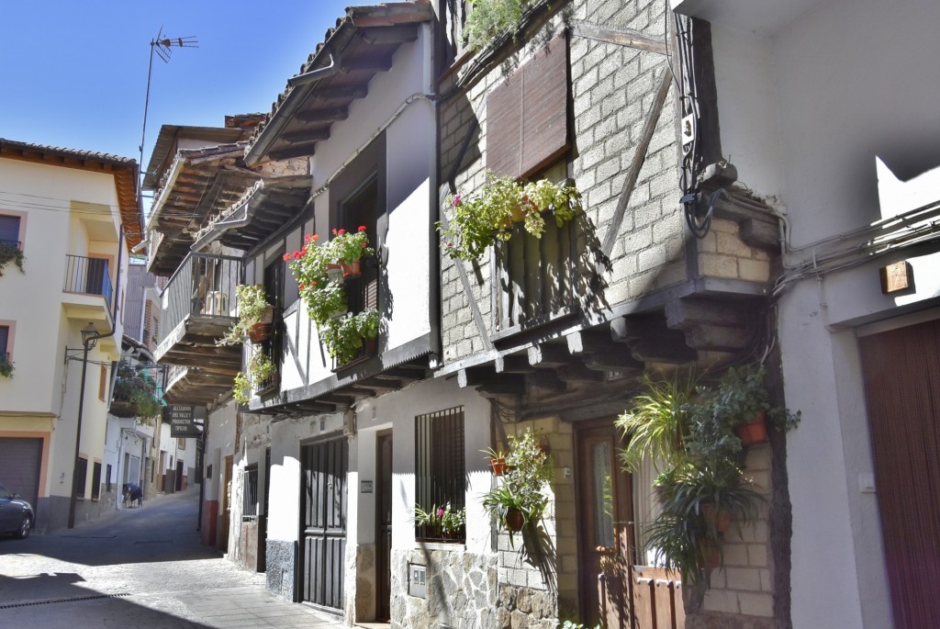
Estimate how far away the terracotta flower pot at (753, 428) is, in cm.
543.0
